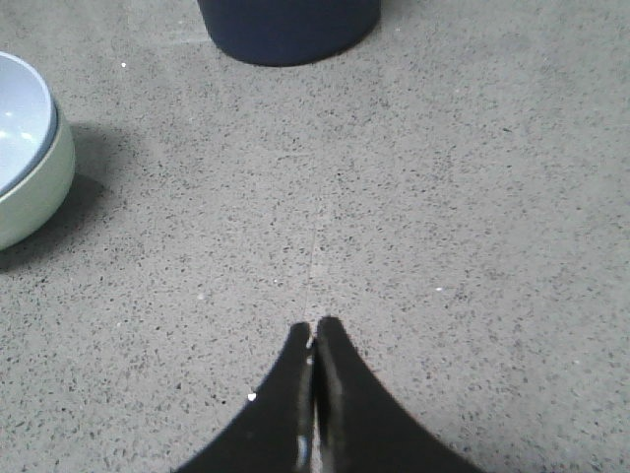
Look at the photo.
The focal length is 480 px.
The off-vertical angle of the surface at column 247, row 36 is 1°.
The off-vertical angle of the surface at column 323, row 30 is 0°.
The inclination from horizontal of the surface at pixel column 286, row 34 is 90°.
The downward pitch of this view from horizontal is 53°.
